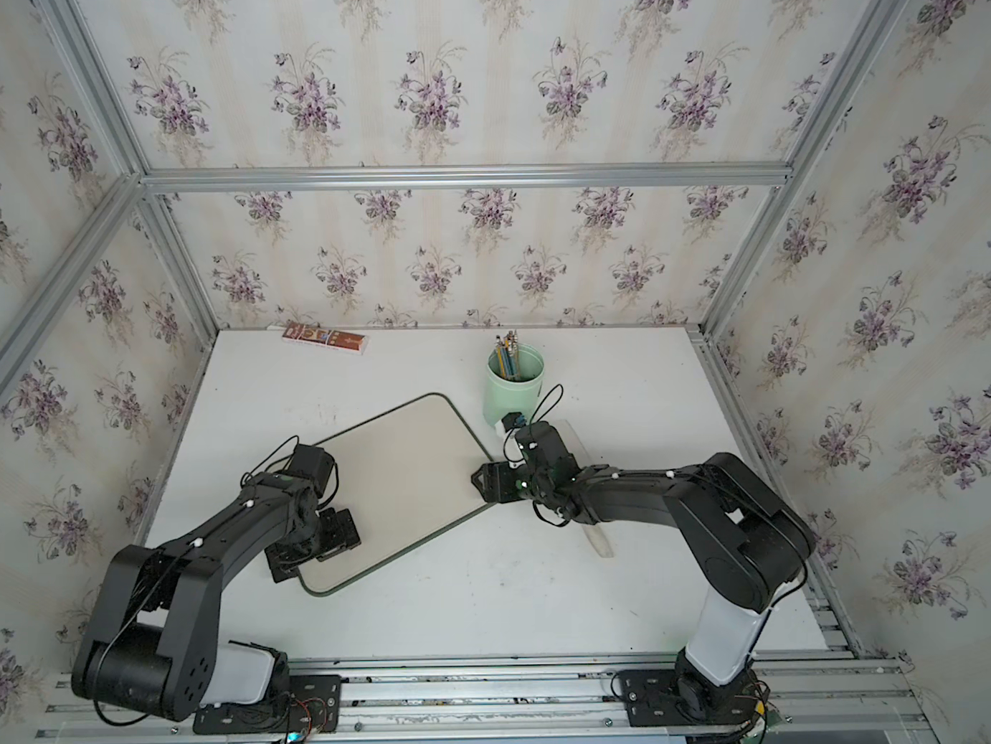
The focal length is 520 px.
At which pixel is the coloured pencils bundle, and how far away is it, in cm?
(507, 349), 95.3 cm
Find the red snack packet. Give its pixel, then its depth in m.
(335, 339), 1.200 m
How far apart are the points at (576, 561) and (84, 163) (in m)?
1.035
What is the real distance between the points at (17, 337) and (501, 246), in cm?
83.9
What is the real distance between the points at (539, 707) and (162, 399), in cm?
89.0
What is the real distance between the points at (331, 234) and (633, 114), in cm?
61.6
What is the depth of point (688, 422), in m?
1.074
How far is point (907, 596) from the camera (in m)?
0.775
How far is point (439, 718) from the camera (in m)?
0.737
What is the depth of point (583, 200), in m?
1.046
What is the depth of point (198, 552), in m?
0.484
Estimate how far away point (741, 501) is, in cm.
54.8
